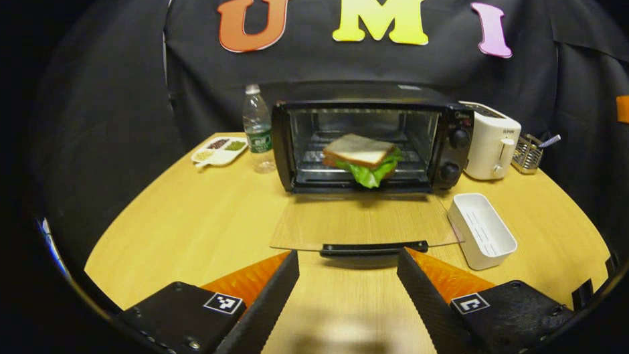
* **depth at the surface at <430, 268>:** 10.4 centimeters
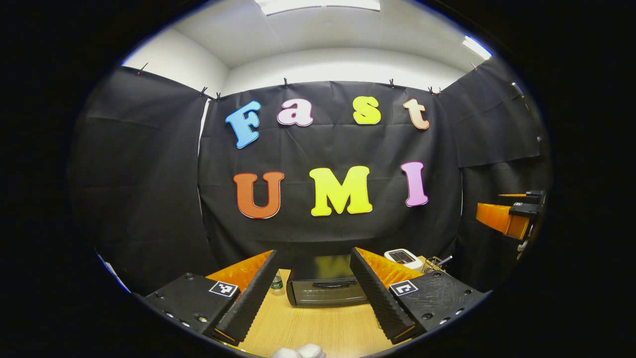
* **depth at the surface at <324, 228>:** 84.3 centimeters
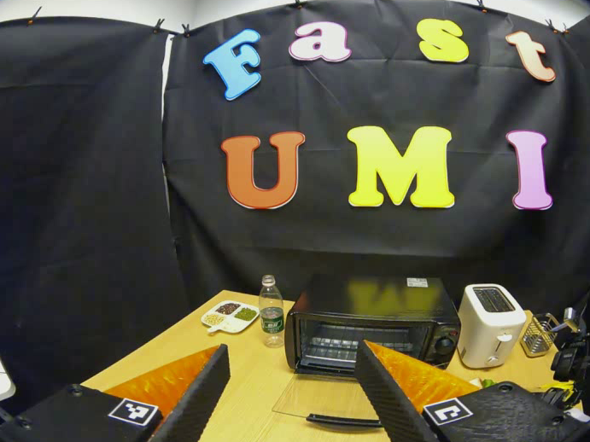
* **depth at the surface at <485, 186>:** 72.2 centimeters
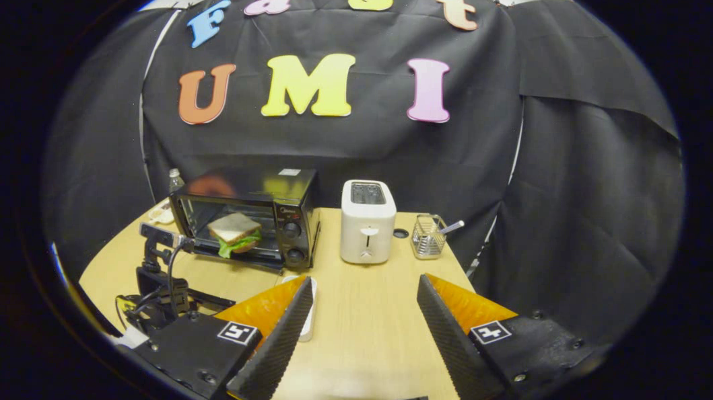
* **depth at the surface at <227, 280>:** 39.1 centimeters
